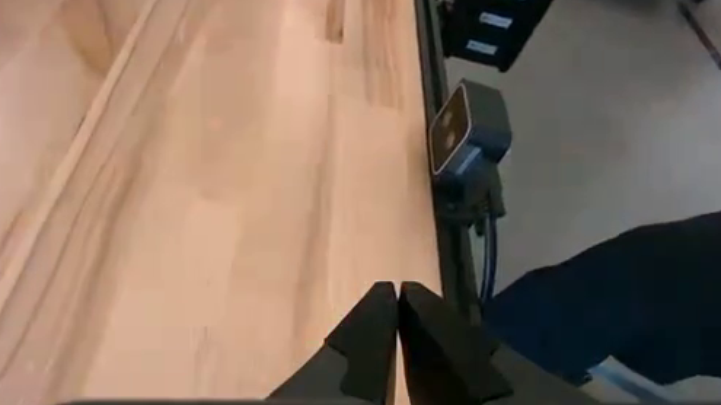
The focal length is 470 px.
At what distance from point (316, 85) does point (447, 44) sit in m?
0.448

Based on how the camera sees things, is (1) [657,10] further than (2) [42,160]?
Yes

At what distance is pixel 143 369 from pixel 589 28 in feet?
8.170

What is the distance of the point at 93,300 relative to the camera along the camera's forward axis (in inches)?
7.99

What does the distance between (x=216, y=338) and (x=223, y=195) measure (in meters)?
0.080

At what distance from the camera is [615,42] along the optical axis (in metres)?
2.201

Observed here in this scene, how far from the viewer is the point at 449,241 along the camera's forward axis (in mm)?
275

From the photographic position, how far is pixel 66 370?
0.604 ft

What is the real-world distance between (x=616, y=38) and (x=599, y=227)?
1.267 m

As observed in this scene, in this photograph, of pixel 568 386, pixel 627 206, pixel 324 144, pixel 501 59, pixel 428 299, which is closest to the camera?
pixel 568 386

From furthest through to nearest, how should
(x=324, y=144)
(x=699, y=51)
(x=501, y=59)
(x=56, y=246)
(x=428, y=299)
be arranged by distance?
(x=699, y=51), (x=501, y=59), (x=324, y=144), (x=56, y=246), (x=428, y=299)

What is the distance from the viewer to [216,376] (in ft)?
0.651

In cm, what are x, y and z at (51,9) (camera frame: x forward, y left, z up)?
(30.3, 19.9, 12.4)

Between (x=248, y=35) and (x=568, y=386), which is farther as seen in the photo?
(x=248, y=35)

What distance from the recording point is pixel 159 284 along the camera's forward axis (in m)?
0.215

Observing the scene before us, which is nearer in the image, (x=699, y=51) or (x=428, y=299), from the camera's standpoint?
(x=428, y=299)

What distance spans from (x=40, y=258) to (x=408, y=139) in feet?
0.720

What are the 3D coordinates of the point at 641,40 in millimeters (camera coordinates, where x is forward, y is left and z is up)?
(2300, -1355, 782)

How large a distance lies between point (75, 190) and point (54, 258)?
39 millimetres

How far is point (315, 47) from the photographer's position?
35.4cm

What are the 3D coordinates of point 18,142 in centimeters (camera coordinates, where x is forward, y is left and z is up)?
(23.9, 17.6, 3.1)

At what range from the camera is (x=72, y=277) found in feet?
0.676

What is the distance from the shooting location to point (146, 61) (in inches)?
11.76
